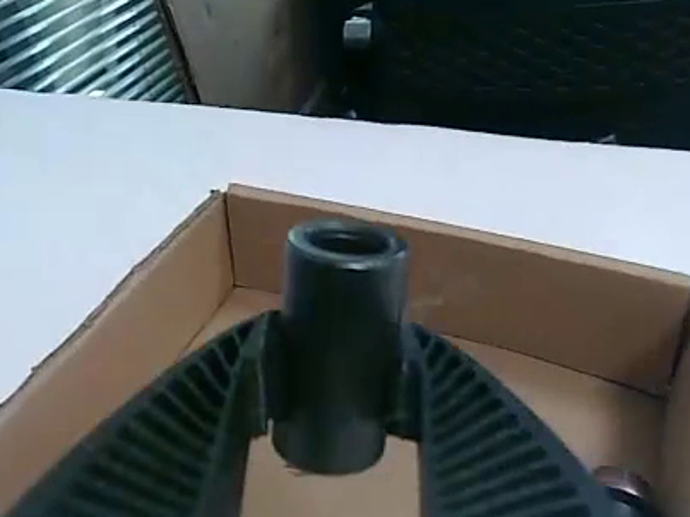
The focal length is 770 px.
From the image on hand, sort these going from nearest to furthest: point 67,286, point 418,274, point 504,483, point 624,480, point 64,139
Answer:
point 504,483, point 624,480, point 418,274, point 67,286, point 64,139

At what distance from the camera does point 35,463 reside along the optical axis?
0.682 feet

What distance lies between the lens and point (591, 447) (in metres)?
0.224

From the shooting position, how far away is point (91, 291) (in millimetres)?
309

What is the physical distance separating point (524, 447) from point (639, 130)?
57.6 cm

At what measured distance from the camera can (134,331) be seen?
0.774ft

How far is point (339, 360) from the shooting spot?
0.391 feet

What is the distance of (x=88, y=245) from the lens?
1.096ft

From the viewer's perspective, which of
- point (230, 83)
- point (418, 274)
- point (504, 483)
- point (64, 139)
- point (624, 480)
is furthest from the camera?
point (230, 83)

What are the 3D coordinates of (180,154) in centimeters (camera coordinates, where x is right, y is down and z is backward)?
(-8.4, -5.3, -39.5)

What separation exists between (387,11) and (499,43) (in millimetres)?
97

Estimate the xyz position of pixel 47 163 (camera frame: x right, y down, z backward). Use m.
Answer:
(-0.152, -0.049, -0.397)

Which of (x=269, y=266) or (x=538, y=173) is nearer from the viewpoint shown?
(x=269, y=266)

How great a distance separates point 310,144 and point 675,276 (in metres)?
0.215

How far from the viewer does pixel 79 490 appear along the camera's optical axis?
9.1 cm

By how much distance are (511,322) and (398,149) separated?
154 mm

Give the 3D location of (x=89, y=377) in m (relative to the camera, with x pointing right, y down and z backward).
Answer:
(-0.071, 0.033, -0.221)

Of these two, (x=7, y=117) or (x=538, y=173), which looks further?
(x=7, y=117)

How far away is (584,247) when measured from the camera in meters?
0.307

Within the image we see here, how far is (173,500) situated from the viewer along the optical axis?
8.9 cm

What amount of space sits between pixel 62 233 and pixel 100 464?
26.9 centimetres

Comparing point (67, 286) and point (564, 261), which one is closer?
point (564, 261)

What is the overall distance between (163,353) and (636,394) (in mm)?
149
